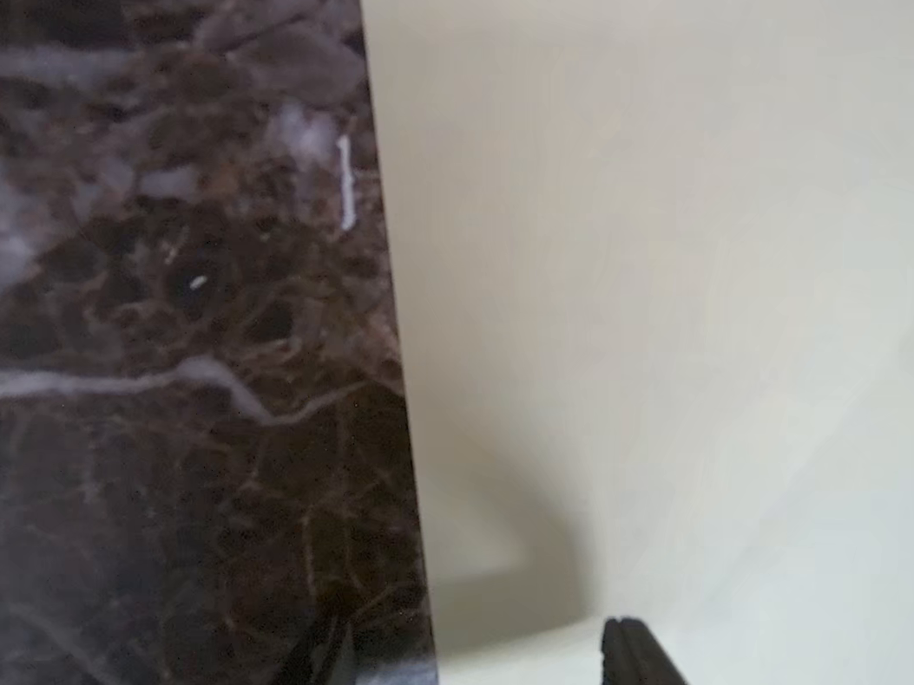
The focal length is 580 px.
Question: 1.7cm forward along the gripper axis — would that still leave it short of the paper @ x=768, y=48?
Answer: yes

Question: How far above or below the gripper's pointing line is the paper @ x=768, y=48 in the wrist camera image? A rough figure will do.
Answer: up 8cm

Question: In this picture, the paper @ x=768, y=48 is left of the gripper or right?
Answer: right

